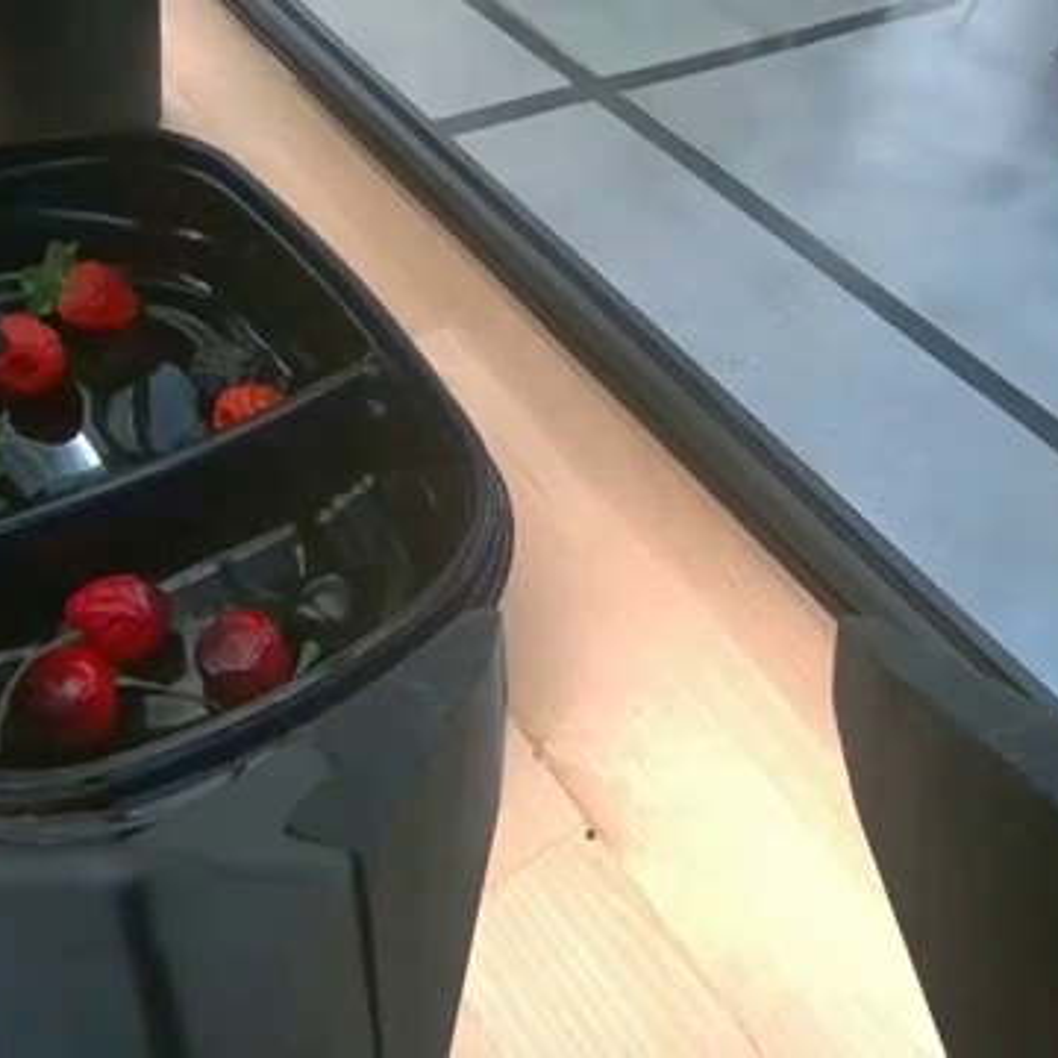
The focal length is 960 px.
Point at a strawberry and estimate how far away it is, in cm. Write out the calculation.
Position in the image: (119, 603)
Edge pixels: (88, 582), (155, 649)
Size in pixels = sqrt((155 - 88)**2 + (649 - 582)**2) = 95 px
Real size ~ 2.4 cm
Distance from the camera = focal length * real size / size in pixels = 960 * 2.4 / 95 = 24.3 cm
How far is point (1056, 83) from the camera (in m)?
2.568
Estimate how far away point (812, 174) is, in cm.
212.4
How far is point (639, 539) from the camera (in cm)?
29.5
